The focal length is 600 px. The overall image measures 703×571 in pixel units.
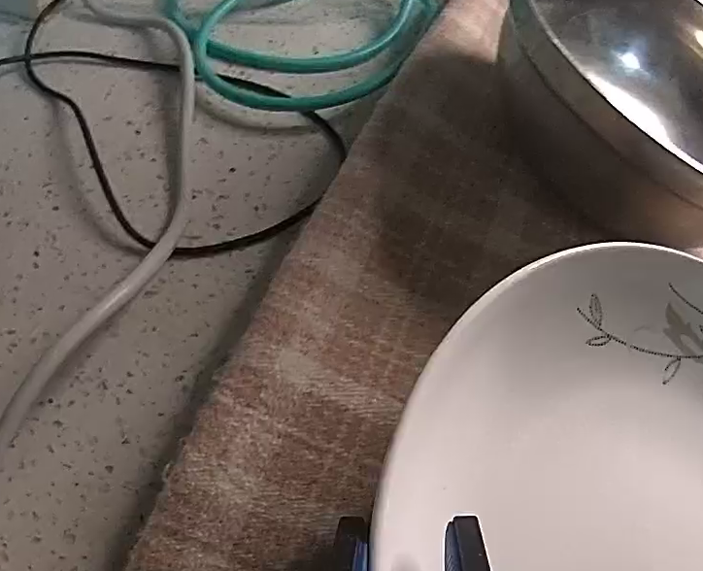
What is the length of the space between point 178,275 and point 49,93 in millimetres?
127

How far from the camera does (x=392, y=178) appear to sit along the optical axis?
213 millimetres

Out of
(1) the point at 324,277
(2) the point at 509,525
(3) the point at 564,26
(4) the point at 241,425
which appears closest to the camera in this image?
(2) the point at 509,525

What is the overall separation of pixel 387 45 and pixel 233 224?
13.9 cm

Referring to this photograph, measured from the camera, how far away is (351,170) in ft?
0.690

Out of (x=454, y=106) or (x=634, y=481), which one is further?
(x=454, y=106)

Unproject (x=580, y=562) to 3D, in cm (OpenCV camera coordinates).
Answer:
(6.1, 7.3, 13.9)

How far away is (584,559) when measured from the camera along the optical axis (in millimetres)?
139

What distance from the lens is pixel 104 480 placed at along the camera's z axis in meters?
0.177

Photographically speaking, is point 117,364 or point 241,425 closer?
point 241,425

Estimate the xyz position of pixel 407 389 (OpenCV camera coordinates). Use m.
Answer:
(0.017, 0.032, 0.182)

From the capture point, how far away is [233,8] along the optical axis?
305 mm

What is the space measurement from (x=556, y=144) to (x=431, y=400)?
4.35 inches

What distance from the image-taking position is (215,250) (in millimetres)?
225

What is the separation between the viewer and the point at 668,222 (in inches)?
7.26

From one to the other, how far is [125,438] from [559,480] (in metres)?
0.137

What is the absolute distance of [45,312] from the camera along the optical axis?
0.660ft

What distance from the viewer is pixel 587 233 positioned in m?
0.225

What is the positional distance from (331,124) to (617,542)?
20.9cm

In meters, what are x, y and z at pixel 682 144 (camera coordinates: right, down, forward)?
(0.139, -0.066, 0.225)

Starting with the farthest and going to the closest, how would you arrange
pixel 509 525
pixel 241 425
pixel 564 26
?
1. pixel 564 26
2. pixel 241 425
3. pixel 509 525

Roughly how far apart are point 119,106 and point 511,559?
0.245 m

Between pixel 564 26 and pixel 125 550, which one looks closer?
pixel 125 550
